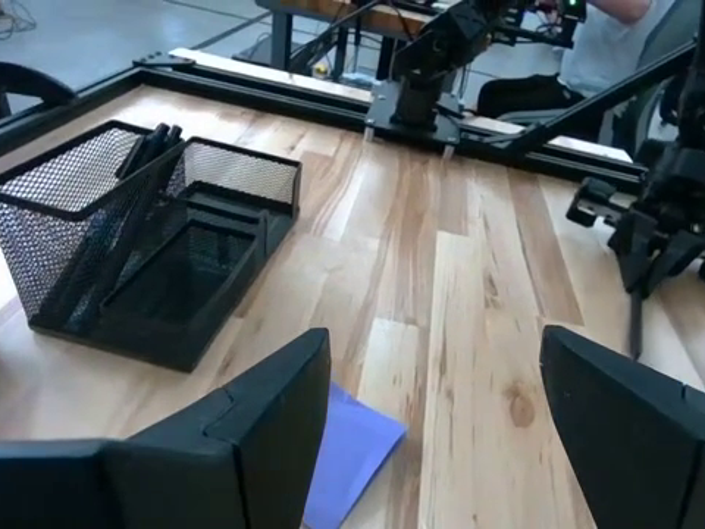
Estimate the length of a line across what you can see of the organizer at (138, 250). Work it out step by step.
Real span ≈ 11.7 cm
Edge pixels: (102, 347), (148, 164)
Span in pixels = √((148 - 102)² + (347 - 164)²) = 189 px
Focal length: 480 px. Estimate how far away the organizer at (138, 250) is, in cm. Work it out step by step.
Depth = focal length × real span / span in pixels = 480 × 11.7 / 189 = 29.7 cm
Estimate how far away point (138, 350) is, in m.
0.293
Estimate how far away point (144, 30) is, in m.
3.481
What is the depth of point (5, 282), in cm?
32.2
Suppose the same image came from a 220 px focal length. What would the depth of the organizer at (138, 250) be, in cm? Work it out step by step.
Depth = focal length × real span / span in pixels = 220 × 11.7 / 189 = 13.6 cm
